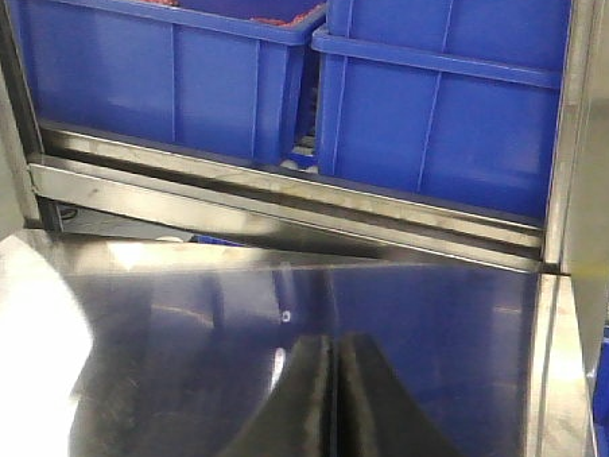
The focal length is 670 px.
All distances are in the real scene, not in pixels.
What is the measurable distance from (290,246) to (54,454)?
33.3 centimetres

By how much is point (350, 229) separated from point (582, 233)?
0.755 ft

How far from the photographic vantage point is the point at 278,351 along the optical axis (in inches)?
22.14

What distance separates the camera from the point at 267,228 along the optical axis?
0.73m

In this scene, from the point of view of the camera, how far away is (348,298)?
2.054 ft

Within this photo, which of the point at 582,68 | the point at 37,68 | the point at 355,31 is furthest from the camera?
the point at 37,68

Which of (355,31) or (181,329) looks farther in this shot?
(355,31)

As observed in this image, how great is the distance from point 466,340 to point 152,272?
0.32 metres

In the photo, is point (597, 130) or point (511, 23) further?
point (511, 23)

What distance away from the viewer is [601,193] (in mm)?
592

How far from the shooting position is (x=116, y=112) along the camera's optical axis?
0.82 metres

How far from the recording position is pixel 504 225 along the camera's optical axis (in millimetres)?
690

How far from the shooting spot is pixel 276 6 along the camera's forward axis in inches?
40.10

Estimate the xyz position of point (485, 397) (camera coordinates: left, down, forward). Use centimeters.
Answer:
(-13.7, 12.8, 50.3)

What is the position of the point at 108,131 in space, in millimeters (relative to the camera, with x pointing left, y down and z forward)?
(243, -121, 840)

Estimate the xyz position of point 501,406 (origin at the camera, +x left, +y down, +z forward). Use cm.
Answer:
(-14.7, 13.2, 49.4)

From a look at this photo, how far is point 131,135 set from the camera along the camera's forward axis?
832 mm

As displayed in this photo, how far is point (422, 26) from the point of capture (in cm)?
67.0

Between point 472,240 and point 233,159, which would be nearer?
point 472,240

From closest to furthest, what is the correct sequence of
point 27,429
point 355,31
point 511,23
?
point 27,429
point 511,23
point 355,31

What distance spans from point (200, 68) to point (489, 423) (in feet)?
1.63

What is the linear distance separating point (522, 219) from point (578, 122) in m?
0.15

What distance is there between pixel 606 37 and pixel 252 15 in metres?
0.62
